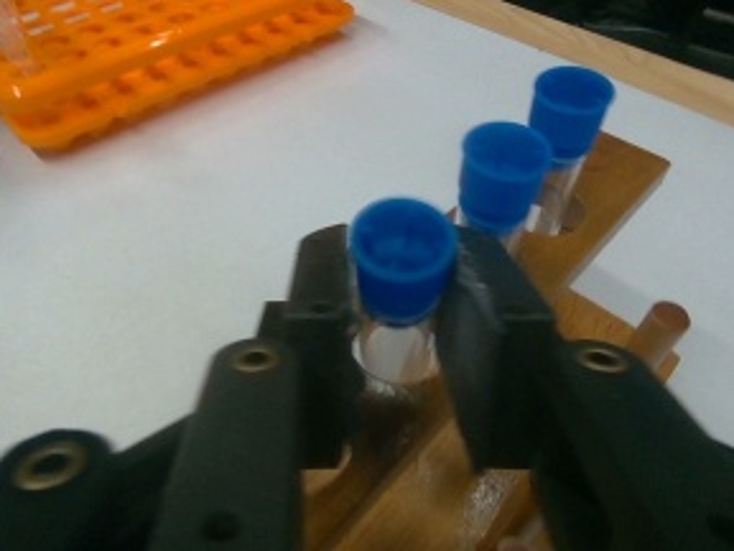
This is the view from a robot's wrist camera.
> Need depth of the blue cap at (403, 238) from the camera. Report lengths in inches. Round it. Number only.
3
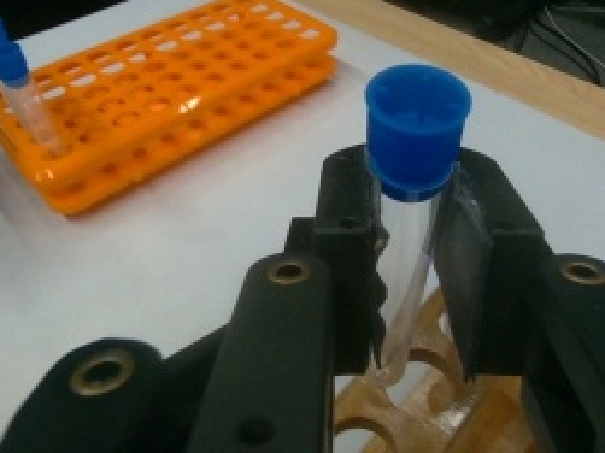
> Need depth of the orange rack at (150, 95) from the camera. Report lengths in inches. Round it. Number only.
14
